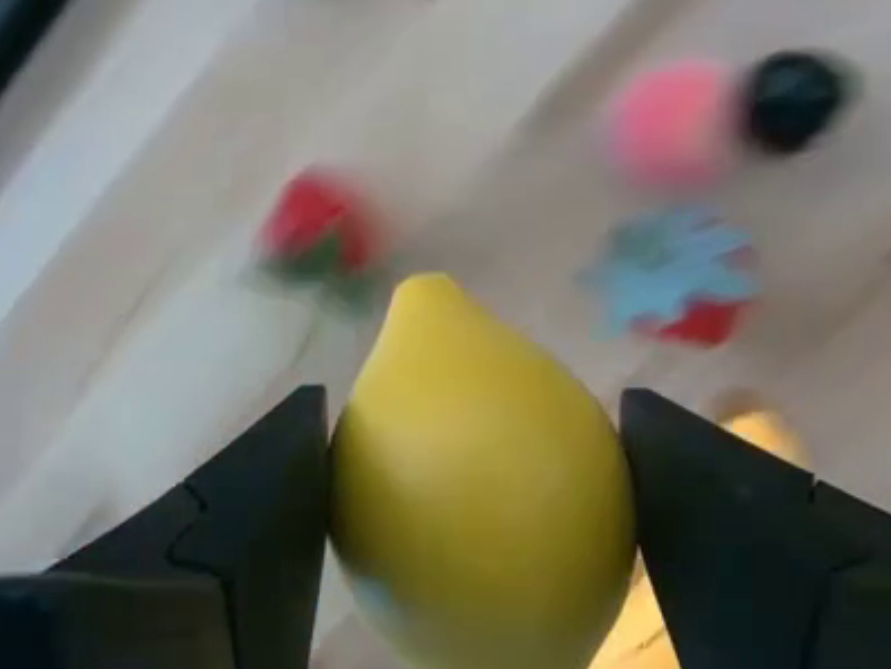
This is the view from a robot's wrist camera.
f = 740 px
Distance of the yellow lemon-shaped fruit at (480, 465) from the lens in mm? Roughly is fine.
~88 millimetres.
